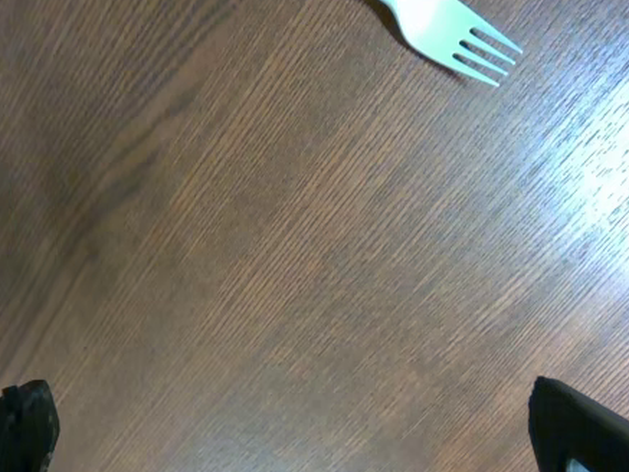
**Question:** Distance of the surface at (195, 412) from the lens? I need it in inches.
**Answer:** The camera sees the surface at (195, 412) at a depth of 10.4 inches.

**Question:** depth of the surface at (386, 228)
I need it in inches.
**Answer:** Measured from the camera, the surface at (386, 228) is 9.3 inches away.

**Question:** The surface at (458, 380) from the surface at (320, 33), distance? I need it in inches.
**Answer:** The direct distance between the surface at (458, 380) and the surface at (320, 33) works out to 7.6 inches.

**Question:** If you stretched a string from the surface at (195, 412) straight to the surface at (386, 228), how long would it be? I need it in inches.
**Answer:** The distance separating the surface at (195, 412) and the surface at (386, 228) is roughly 6.0 inches.

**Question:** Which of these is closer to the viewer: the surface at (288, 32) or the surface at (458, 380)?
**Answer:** Between the surface at (288, 32) and the surface at (458, 380), the one more in the foreground is the surface at (288, 32).

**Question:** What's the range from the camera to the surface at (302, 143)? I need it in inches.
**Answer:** Measured from the camera, the surface at (302, 143) is 8.9 inches away.

